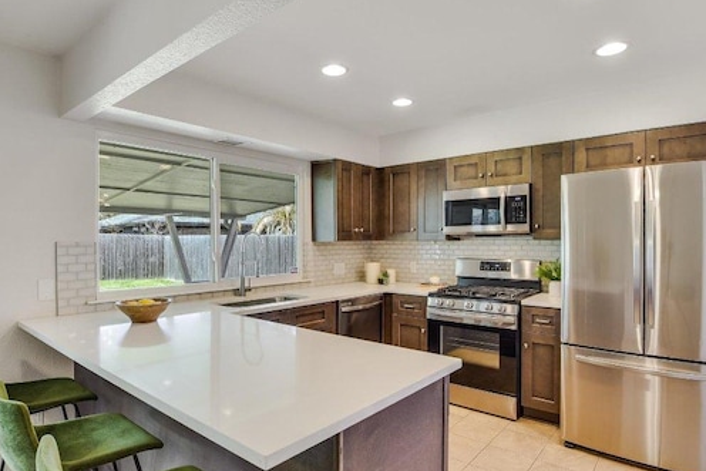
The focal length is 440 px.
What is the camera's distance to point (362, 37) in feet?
7.82

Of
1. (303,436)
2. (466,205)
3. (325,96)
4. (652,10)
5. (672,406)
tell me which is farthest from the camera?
(466,205)

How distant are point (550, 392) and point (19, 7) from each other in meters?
3.95

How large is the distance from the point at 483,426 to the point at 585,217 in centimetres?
170

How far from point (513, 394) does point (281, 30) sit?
2994mm

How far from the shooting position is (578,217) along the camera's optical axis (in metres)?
2.87

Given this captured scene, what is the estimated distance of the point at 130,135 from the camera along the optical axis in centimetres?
304

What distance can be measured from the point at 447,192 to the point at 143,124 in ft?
8.47

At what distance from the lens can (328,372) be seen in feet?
5.04

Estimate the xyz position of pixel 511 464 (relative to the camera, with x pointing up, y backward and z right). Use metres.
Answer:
(-1.43, -2.71, 0.99)

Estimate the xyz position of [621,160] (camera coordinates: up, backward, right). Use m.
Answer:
(0.55, -3.18, 1.95)

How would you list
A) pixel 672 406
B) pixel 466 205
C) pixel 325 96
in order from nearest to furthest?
pixel 672 406, pixel 325 96, pixel 466 205

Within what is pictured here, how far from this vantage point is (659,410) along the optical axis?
260 cm

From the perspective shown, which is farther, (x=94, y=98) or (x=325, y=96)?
(x=325, y=96)

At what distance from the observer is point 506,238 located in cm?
404

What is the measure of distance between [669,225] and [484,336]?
4.93 ft

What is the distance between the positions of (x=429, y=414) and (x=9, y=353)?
2.40 m

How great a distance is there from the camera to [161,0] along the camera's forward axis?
1726 mm

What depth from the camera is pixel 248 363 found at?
1.66 m

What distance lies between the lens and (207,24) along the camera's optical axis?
153 cm

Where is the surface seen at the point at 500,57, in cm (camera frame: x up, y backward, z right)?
(108, -266, 90)

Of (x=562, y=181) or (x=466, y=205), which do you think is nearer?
(x=562, y=181)

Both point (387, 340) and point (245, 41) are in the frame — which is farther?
point (387, 340)
